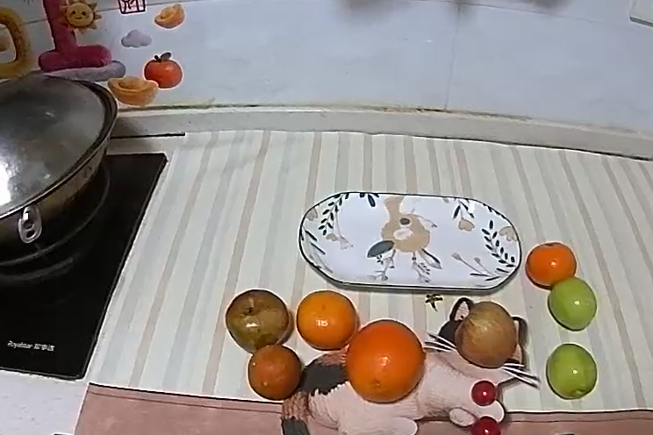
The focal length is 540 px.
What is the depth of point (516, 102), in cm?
78.1
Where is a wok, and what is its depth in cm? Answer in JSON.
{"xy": [10, 164], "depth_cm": 54.4}
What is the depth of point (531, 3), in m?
0.65
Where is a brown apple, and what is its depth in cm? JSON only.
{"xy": [257, 318], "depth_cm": 55.2}
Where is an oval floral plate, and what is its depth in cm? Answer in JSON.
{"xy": [409, 240], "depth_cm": 68.1}
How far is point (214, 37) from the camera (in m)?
0.73
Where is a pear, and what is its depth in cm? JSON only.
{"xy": [487, 333], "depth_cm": 53.2}
